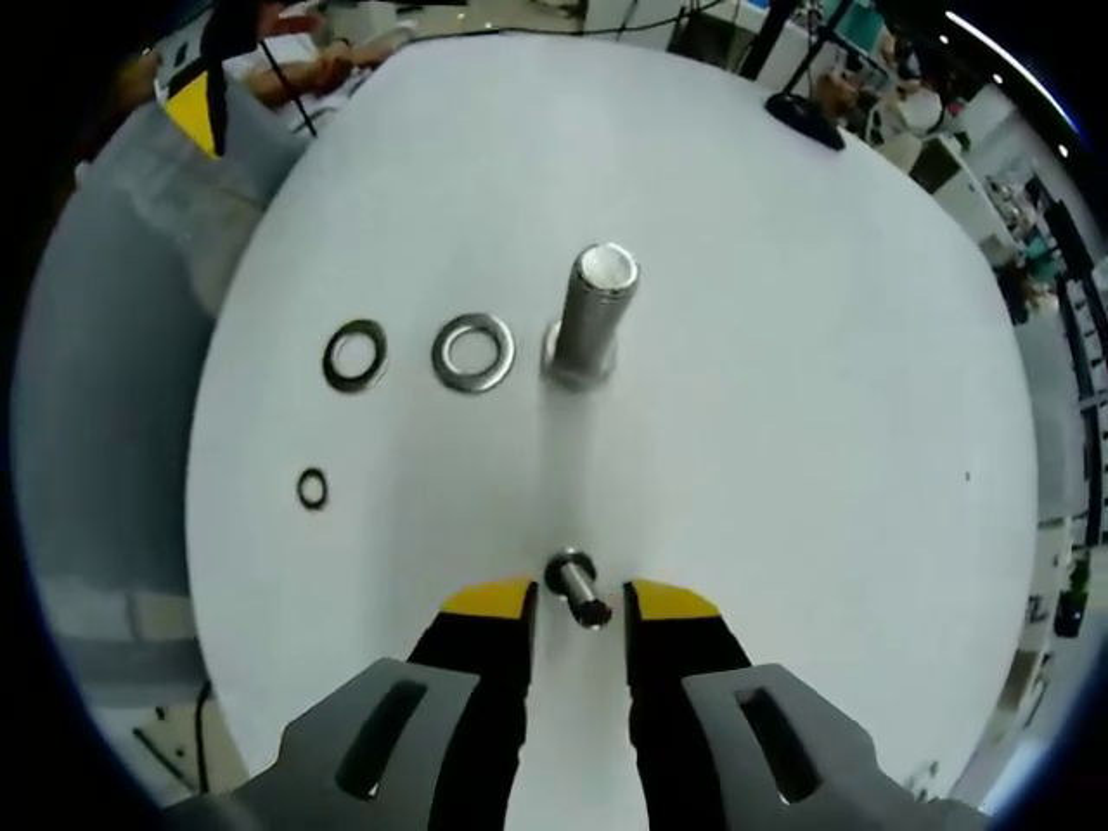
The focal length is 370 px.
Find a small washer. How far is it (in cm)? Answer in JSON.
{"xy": [468, 381], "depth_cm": 14.6}
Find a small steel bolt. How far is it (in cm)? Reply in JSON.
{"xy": [579, 350], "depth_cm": 12.8}
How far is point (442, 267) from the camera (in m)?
0.16
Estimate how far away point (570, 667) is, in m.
0.13
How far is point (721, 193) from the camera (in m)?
0.19
